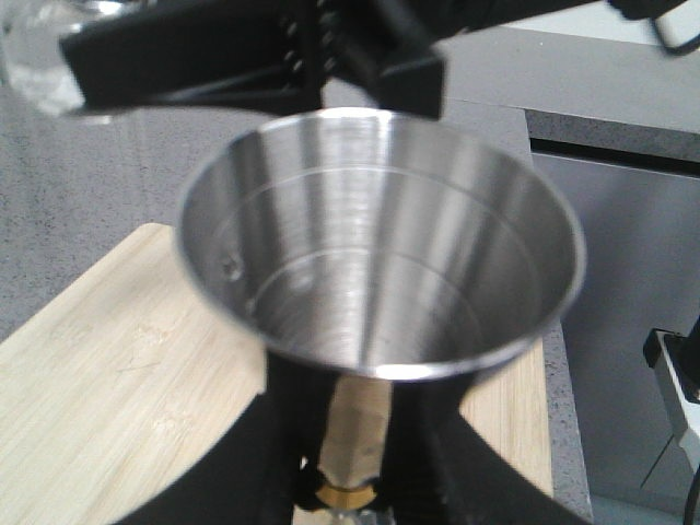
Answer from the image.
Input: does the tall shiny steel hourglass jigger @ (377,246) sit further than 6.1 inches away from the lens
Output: No
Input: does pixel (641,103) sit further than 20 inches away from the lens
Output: Yes
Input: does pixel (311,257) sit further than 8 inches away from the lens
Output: No
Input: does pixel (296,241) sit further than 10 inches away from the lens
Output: No
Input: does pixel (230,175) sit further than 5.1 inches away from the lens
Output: No
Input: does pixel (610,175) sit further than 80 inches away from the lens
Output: No
